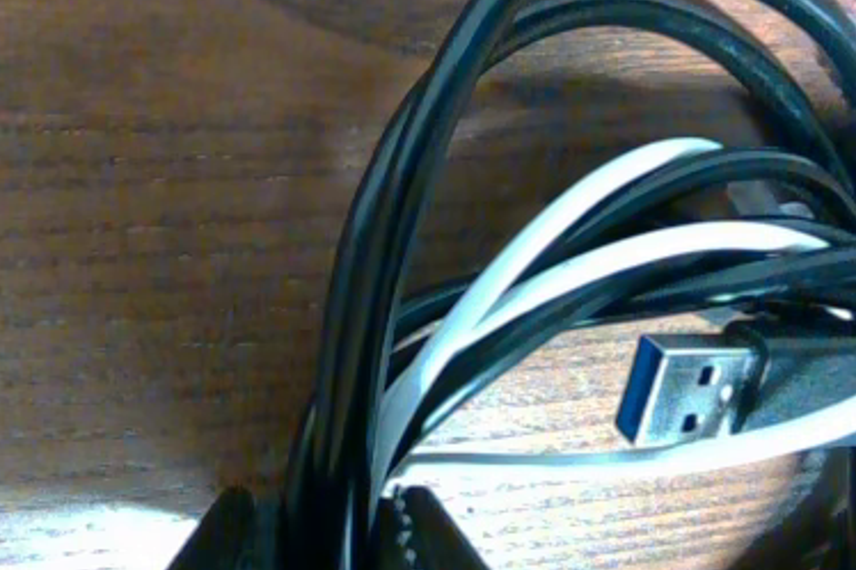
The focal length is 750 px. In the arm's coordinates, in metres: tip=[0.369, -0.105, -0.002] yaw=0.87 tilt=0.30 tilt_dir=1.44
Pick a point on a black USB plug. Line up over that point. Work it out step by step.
Black USB plug: at (733, 381)
Where the gripper would land: (323, 528)
Error right in the image ≈ 0.043 m
Error up in the image ≈ 0.023 m
Image right, in the arm's axes = (cos(yaw), sin(yaw)) = (cos(0.87), sin(0.87)) = (0.645, 0.764)
Image up, in the arm's axes = (-sin(yaw), cos(yaw)) = (-0.764, 0.645)
Move = error right × image right + error up × image up = 0.043 × (0.645, 0.764) + 0.023 × (-0.764, 0.645) = (0.010, 0.048) m
Target = tip + move = (0.369, -0.105) + (0.010, 0.048) = (0.379, -0.057) m
Distance to move = √(0.010² + 0.048²) = 0.049 m
Already lined up (within 0.02 m)? 0.049 ≥ 0.02, so no
